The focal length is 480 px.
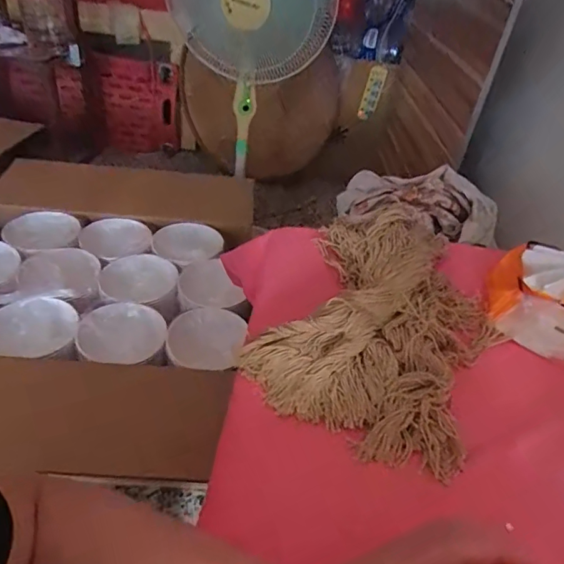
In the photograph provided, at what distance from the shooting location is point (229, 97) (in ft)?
7.350

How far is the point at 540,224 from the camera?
1.139m

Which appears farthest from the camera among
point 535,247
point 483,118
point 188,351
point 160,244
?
point 483,118

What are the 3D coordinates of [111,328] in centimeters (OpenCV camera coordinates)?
(-33.6, 9.2, 94.0)

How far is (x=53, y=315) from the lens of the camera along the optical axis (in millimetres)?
936

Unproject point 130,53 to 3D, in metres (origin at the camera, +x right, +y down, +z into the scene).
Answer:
(-0.693, -1.043, 2.198)

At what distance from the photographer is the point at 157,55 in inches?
86.91

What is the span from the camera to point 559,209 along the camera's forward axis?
1.105 metres

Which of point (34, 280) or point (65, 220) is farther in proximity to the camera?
point (65, 220)

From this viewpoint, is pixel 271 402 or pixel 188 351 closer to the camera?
pixel 271 402

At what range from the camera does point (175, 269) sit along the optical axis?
109.0cm

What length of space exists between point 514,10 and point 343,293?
1.081 m

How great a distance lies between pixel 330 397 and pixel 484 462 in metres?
0.143

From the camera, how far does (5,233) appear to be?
1206 mm

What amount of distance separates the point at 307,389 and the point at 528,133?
4.076 feet

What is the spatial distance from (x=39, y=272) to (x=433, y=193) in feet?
2.986

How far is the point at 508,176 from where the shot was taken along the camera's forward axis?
1468mm

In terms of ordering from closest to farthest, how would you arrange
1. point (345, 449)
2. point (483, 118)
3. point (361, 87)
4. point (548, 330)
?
point (345, 449), point (548, 330), point (483, 118), point (361, 87)

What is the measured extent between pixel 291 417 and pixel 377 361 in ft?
0.322

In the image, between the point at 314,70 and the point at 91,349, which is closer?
the point at 91,349

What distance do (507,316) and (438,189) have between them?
67.2 centimetres

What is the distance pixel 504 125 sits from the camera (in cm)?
139.0

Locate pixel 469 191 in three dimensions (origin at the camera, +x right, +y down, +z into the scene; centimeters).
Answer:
(43.4, -20.9, 112.7)
